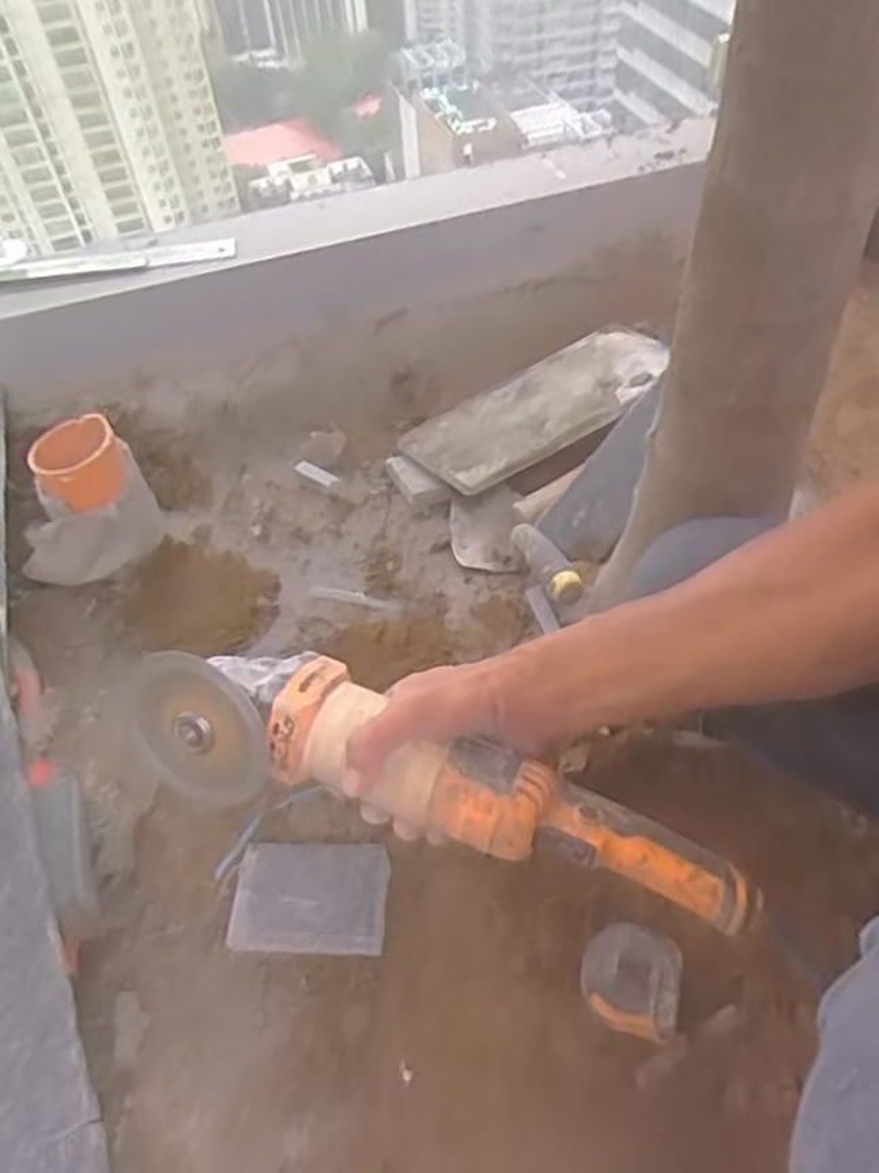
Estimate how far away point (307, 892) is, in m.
0.669
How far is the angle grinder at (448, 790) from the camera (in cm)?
51.5
